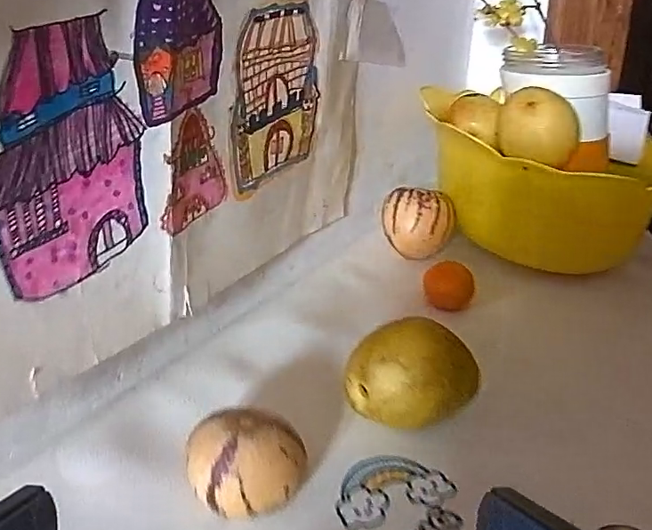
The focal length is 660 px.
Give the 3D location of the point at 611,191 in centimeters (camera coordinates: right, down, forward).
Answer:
(18.7, -5.1, 40.2)

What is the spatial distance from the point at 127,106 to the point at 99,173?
0.03 metres

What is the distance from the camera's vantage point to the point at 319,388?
1.129 feet

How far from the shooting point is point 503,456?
1.020 feet

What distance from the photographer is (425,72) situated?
0.52 metres

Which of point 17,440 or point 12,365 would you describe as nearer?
point 12,365

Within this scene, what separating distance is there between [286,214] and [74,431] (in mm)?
183

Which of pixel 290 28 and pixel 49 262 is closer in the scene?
pixel 49 262

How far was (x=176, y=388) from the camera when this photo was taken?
32.8 cm

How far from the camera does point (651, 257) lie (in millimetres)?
528

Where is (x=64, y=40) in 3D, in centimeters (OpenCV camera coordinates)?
(-9.7, -8.8, 22.7)

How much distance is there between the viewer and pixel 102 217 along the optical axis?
272 millimetres

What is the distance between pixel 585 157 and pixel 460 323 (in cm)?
15.5

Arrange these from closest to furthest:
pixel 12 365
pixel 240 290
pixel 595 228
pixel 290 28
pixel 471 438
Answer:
pixel 12 365 < pixel 471 438 < pixel 290 28 < pixel 240 290 < pixel 595 228

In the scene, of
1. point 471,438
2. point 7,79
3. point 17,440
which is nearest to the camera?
point 7,79

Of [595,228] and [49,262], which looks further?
[595,228]

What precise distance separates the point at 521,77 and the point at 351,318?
0.21m

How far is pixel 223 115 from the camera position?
32.1 cm

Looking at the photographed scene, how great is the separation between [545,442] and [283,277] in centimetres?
19.3

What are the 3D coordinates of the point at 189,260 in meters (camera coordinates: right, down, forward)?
(-0.067, -0.002, 0.324)

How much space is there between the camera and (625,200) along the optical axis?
16.15 inches

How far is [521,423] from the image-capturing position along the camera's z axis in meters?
0.33

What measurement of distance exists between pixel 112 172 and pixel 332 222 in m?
0.22
